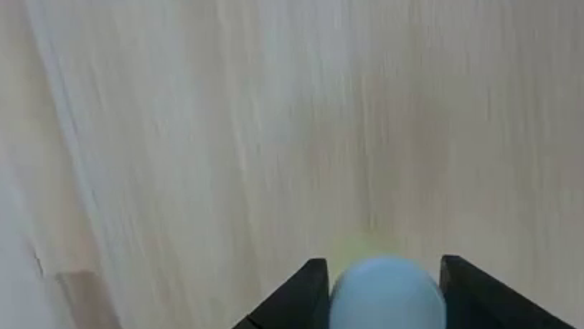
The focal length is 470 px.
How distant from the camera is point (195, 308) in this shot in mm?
199

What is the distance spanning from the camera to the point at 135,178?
191mm

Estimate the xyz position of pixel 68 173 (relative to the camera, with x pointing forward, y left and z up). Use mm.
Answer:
(250, 114, -5)

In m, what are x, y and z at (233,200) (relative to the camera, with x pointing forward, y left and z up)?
(0.183, 0.022, -0.014)

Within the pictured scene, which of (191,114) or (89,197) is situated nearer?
(191,114)

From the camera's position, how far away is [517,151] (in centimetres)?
15.6

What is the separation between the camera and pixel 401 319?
3.68 inches

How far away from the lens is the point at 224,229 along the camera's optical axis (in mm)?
186

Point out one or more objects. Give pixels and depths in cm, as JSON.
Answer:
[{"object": "white-capped yellowish medicine bottle", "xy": [383, 313], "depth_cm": 9.3}]

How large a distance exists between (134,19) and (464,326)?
6.00 inches

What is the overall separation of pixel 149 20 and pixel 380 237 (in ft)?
0.376

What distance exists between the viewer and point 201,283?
0.195 meters

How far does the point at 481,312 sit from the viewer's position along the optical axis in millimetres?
75

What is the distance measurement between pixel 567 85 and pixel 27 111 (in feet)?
0.813

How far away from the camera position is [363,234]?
0.567 ft

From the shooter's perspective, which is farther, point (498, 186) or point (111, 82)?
point (111, 82)

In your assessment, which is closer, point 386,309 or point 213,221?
point 386,309
